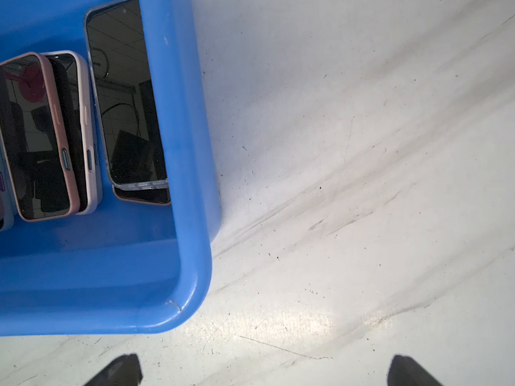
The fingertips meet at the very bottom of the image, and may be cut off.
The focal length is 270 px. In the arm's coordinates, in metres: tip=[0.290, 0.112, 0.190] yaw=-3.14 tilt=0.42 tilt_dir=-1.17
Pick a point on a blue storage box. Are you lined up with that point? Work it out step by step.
Blue storage box: at (113, 293)
Going straight down, the gripper lands at: (297, 258)
Gap right in the image ~ -0.124 m
Gap up in the image ~ -0.007 m
Image right, in the arm's axes = (cos(yaw), sin(yaw)) = (cos(-3.14), sin(-3.14)) = (-1.000, -0.002)
Image up, in the arm's axes = (-sin(yaw), cos(yaw)) = (0.002, -1.000)
Move = gap right * image right + gap up * image up = -0.124 * (-1.000, -0.002) + (-0.007) * (0.002, -1.000) = (0.124, 0.007) m
Goal = tip + move = (0.290, 0.112) + (0.124, 0.007) = (0.414, 0.119) m
Length of the move = sqrt(0.124**2 + 0.007**2) = 0.124 m
Lined up (within 0.02 m)? 0.124 >= 0.02, so no
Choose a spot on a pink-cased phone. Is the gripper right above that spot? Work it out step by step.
Pink-cased phone: at (33, 88)
Going straight down, the gripper lands at: (297, 258)
Gap right in the image ~ -0.255 m
Gap up in the image ~ 0.153 m
Image right, in the arm's axes = (cos(yaw), sin(yaw)) = (cos(-3.14), sin(-3.14)) = (-1.000, -0.002)
Image up, in the arm's axes = (-sin(yaw), cos(yaw)) = (0.002, -1.000)
Move = gap right * image right + gap up * image up = -0.255 * (-1.000, -0.002) + 0.153 * (0.002, -1.000) = (0.255, -0.152) m
Goal = tip + move = (0.290, 0.112) + (0.255, -0.152) = (0.545, -0.040) m
Length of the move = sqrt(0.255**2 + (-0.152)**2) = 0.297 m
Lined up (within 0.02 m)? 0.297 >= 0.02, so no
